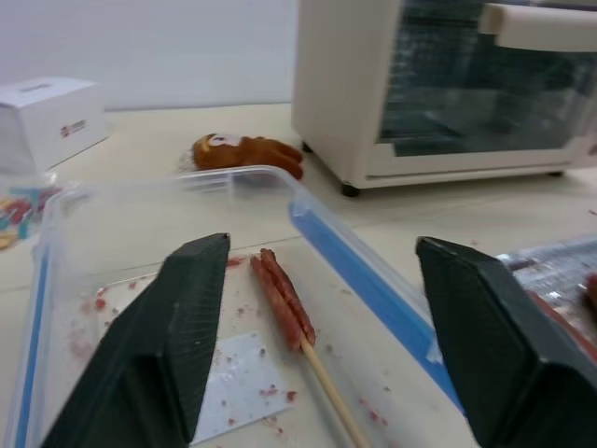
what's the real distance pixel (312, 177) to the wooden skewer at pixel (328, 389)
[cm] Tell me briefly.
The distance of pixel (312, 177) from the wooden skewer at pixel (328, 389) is about 26.4 centimeters.
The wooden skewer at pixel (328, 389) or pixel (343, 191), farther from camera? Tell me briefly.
Of the two, the wooden skewer at pixel (328, 389) and pixel (343, 191), the farther is pixel (343, 191).
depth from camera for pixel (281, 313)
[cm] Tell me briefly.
From the viewpoint of this photo, pixel (281, 313) is 21.6 centimeters away.
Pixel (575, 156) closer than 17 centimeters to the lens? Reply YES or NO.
NO
